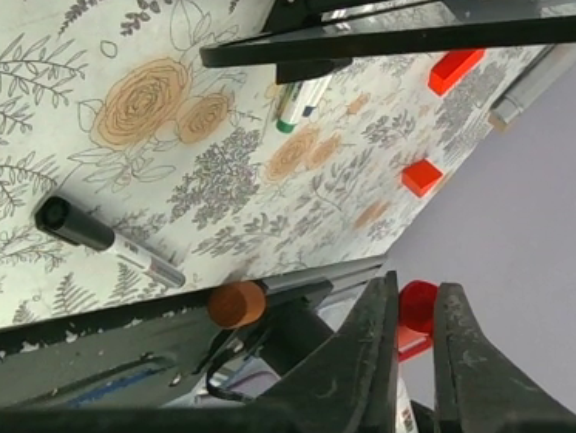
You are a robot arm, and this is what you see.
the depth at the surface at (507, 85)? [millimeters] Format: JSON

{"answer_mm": 702}

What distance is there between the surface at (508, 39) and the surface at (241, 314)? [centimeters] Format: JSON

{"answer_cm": 34.6}

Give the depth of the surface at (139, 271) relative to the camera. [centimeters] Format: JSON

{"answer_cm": 33.5}

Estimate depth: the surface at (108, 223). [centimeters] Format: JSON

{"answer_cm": 29.6}

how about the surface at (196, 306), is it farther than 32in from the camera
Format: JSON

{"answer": false}

